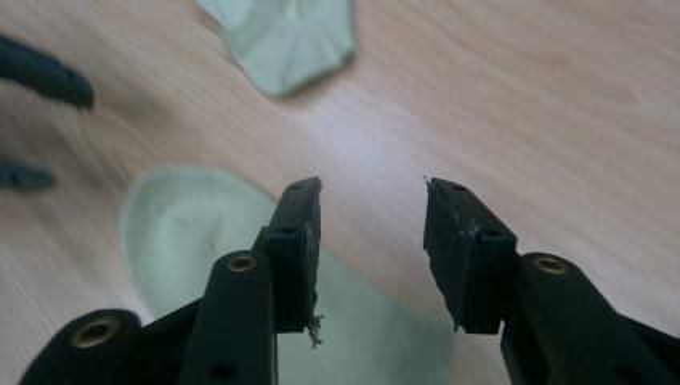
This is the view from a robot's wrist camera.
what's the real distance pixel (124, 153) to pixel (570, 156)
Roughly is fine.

25 cm.

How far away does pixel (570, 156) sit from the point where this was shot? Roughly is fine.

19 cm.

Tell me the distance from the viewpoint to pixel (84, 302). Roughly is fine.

17 cm.

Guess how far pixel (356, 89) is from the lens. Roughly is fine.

21 cm.

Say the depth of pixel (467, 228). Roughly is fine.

7 cm.

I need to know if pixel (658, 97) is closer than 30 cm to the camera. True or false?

True.

